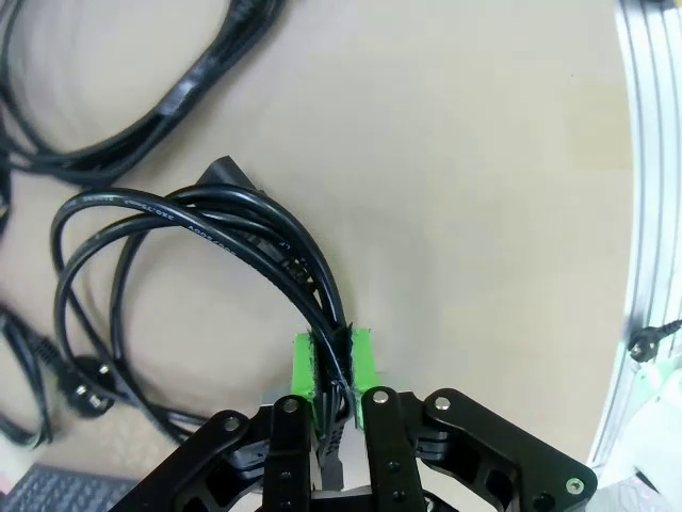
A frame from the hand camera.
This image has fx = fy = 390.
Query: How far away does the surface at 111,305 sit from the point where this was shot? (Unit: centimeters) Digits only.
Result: 17.9
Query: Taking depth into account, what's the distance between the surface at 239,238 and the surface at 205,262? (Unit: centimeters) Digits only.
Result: 5.6
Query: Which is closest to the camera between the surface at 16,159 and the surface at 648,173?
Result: surface at 16,159
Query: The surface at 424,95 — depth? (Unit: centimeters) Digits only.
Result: 14.8
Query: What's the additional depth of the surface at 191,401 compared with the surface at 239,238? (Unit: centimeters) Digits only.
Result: 7.6
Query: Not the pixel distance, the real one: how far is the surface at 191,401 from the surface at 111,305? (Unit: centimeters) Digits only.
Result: 7.2
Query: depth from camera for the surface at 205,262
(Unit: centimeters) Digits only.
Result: 17.4
